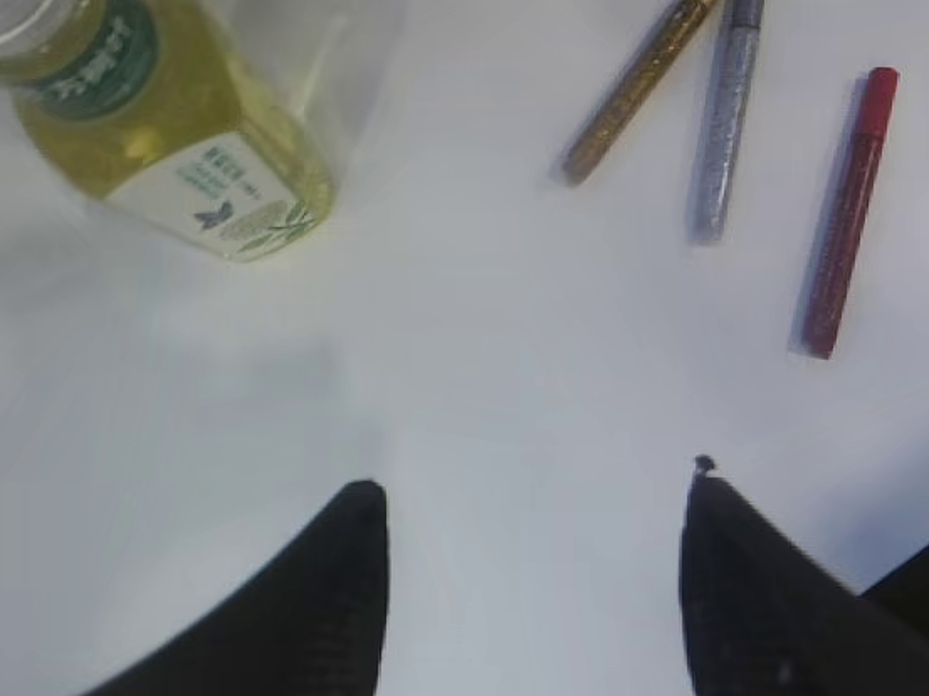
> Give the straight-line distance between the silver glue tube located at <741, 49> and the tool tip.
30.7 centimetres
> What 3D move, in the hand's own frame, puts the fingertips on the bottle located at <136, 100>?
10.7 centimetres to the left, then 4.8 centimetres up, then 13.0 centimetres forward
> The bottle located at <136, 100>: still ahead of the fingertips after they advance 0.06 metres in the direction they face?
yes
